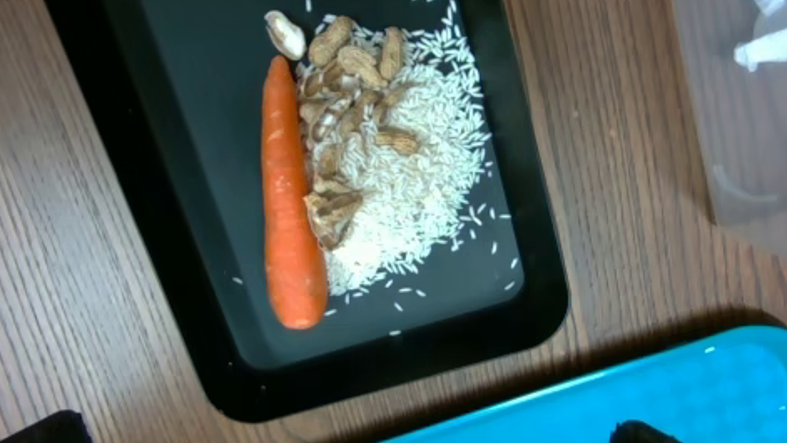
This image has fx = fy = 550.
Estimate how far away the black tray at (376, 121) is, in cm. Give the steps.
Actual size ≈ 19.2 cm
Endpoints: (124, 190), (519, 83)
Size in pixels = √((519 - 124)² + (190 - 83)²) = 409 px
Depth = focal length × actual size / size in pixels = 550 × 19.2 / 409 = 25.8 cm
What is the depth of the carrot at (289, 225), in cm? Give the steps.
Actual size ≈ 12.9 cm
Endpoints: (269, 69), (303, 329)
Size in pixels = √((303 - 269)² + (329 - 69)²) = 262 px
Depth = focal length × actual size / size in pixels = 550 × 12.9 / 262 = 27.1 cm
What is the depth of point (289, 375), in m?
0.309
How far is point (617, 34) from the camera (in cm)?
27.0
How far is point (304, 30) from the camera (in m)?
0.267
